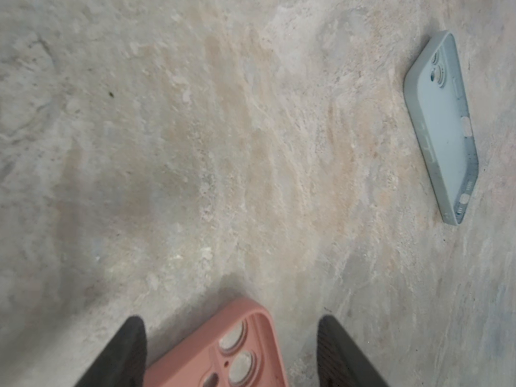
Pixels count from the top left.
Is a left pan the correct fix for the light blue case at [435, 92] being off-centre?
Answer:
no
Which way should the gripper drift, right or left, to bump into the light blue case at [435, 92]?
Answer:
right
